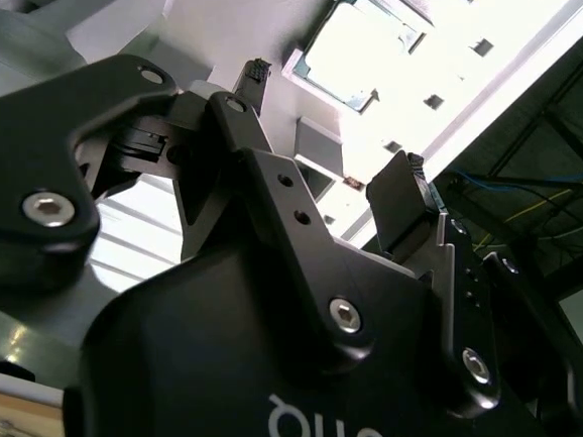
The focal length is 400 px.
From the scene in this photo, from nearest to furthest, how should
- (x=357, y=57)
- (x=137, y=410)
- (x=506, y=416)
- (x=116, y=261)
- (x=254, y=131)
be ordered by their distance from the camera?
(x=137, y=410) → (x=506, y=416) → (x=254, y=131) → (x=357, y=57) → (x=116, y=261)

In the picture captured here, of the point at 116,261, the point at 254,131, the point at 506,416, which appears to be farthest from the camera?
the point at 116,261

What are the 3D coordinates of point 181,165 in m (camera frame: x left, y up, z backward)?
(0.031, 0.015, -0.111)

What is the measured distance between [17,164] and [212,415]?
0.05 meters

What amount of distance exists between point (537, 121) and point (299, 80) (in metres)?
1.11

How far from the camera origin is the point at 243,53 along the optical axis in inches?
9.03

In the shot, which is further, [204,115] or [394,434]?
[204,115]

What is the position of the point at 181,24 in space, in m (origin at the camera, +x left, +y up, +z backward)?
(0.061, 0.107, -0.220)

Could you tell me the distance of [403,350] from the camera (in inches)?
3.13

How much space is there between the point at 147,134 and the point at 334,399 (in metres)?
0.08

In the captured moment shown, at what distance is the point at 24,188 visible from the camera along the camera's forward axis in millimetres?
61

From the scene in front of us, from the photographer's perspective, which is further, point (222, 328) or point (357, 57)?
point (357, 57)

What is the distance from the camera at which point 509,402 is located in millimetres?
85

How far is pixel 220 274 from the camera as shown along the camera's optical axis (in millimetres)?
74

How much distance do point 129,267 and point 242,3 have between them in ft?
0.83

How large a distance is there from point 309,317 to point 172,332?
22 millimetres

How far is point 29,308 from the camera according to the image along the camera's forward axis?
6.0 cm

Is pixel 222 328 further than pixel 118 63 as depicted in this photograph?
No

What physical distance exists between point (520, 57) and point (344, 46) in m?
0.11

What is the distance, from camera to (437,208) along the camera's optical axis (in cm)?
13.6

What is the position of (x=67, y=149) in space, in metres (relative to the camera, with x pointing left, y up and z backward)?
(0.040, 0.012, -0.071)

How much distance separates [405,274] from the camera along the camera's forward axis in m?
0.10

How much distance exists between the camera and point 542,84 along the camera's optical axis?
40.36 inches
